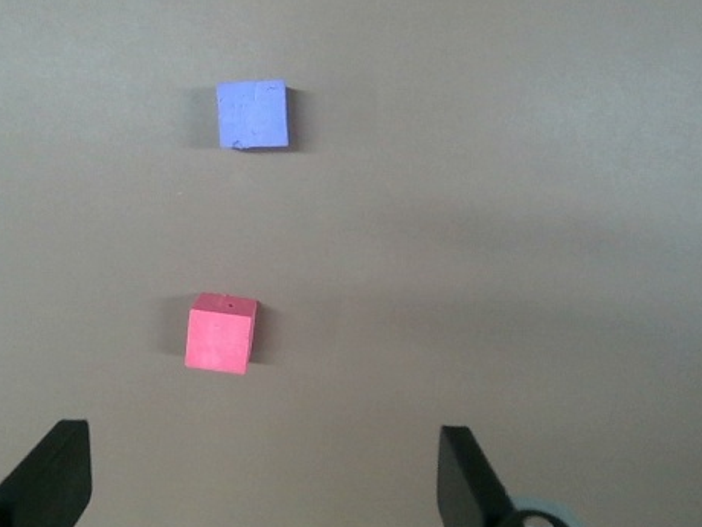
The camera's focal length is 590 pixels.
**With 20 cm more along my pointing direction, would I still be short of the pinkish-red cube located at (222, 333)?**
Yes.

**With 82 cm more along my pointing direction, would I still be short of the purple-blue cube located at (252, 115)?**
No.

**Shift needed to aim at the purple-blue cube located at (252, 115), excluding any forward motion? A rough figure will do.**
Left: 4 cm; up: 14 cm.

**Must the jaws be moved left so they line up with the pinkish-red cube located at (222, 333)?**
Yes.

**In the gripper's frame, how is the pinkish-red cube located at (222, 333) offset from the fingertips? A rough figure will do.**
Left: 7 cm; down: 7 cm; forward: 40 cm.

